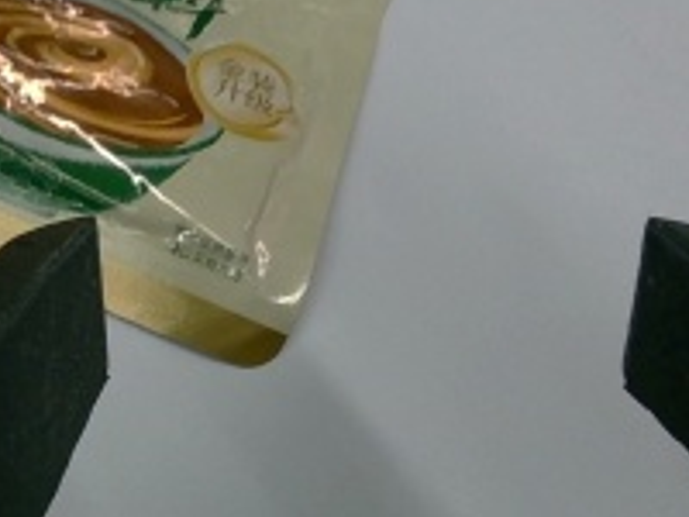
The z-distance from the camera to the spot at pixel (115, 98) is 15.7 centimeters.
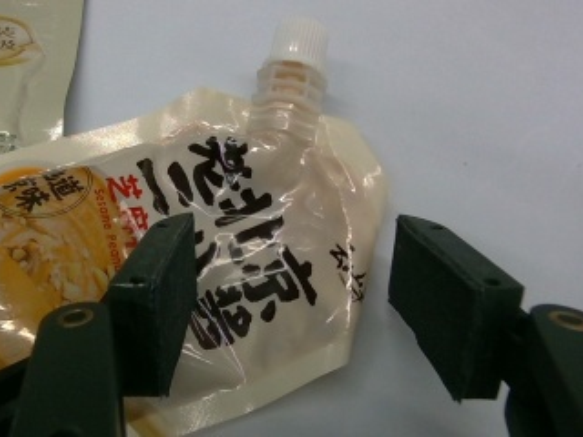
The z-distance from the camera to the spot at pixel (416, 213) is 12.4 centimeters.
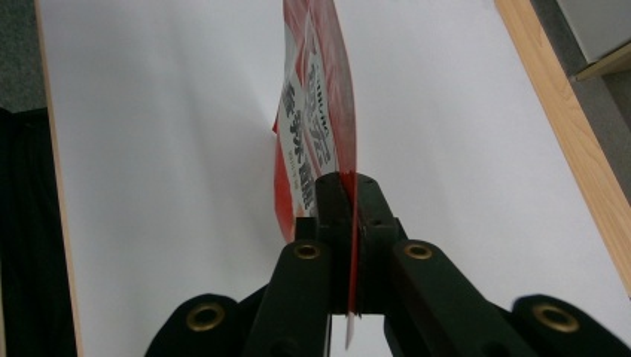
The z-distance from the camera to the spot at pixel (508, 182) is 34.4 centimeters.
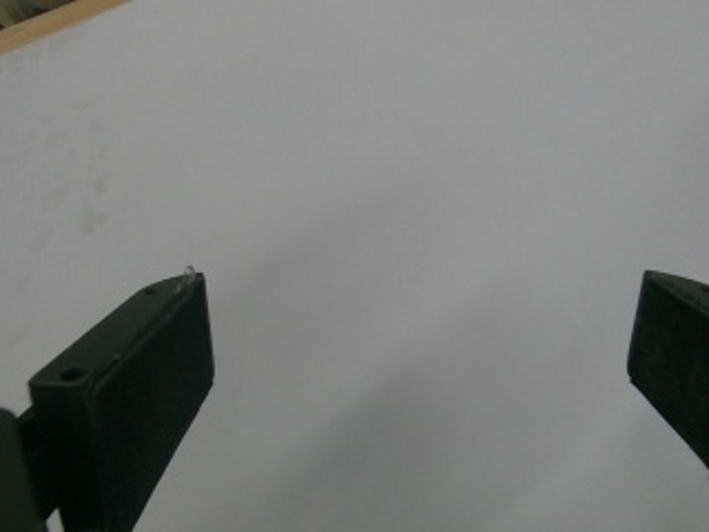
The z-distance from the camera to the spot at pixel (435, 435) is 14.0 centimeters.
